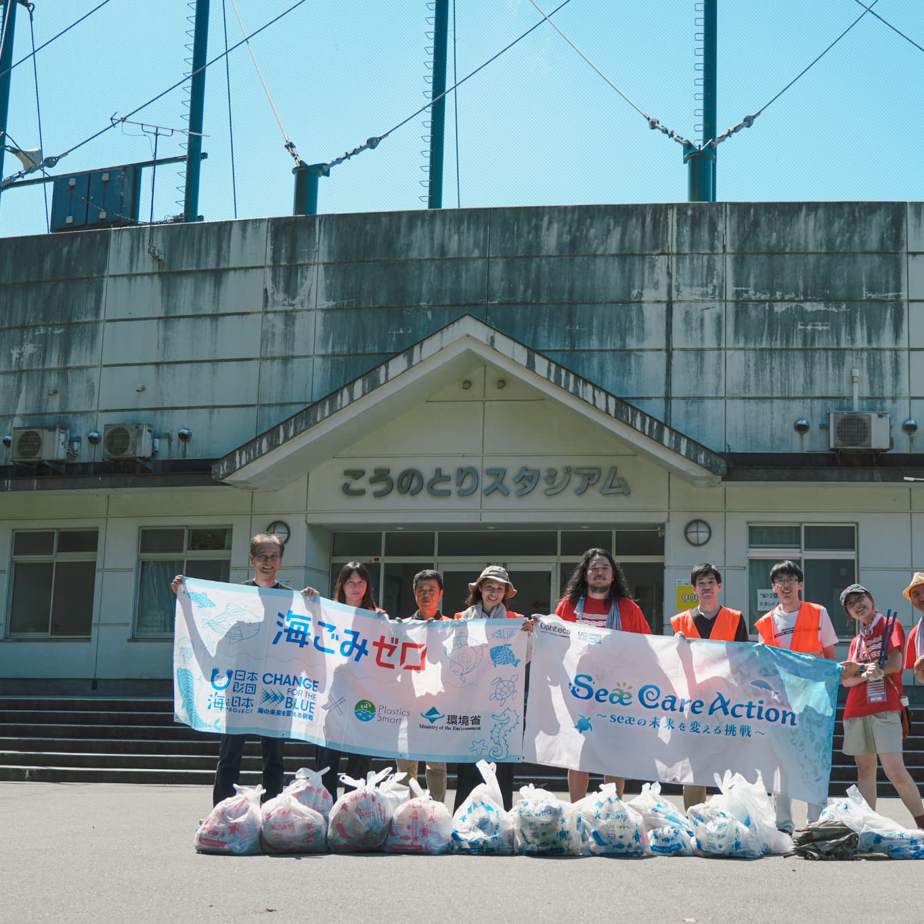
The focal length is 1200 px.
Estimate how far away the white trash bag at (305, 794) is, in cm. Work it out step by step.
Edge pixels: (282, 792), (329, 792)
Actual span ≈ 26.2 cm
Span in the image = 329 - 282 = 47 px
Distance from the camera = focal length * actual span / span in the image = 1200 * 26.2 / 47 = 668.9 cm
